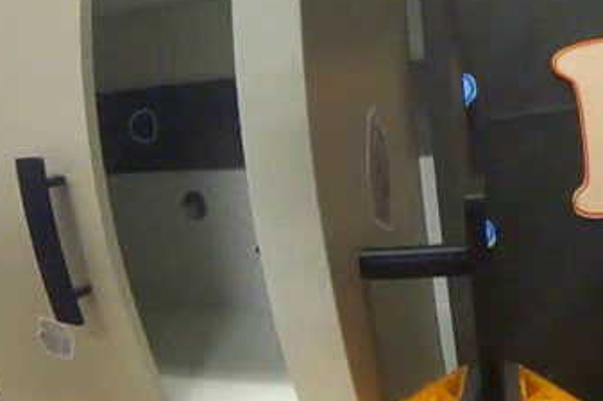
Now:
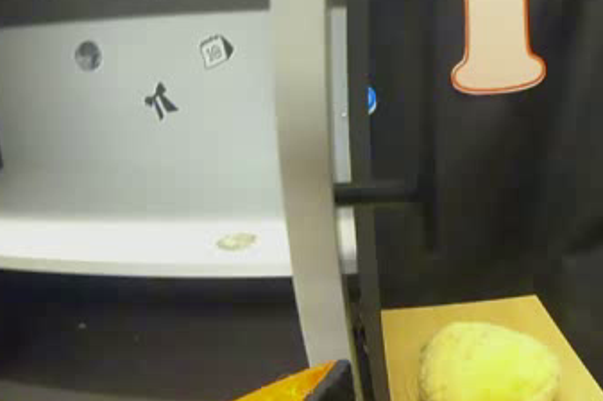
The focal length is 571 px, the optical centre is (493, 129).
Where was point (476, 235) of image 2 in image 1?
out of view
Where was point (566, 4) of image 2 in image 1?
out of view
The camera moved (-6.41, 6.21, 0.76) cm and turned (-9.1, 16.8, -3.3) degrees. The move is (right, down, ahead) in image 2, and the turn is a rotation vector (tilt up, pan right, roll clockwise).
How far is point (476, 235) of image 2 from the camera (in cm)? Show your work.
In image 1: out of view, so can't triangulate
Depth ≈ 87.0 cm
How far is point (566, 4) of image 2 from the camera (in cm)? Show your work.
In image 1: out of view, so can't triangulate
Depth ≈ 87.2 cm
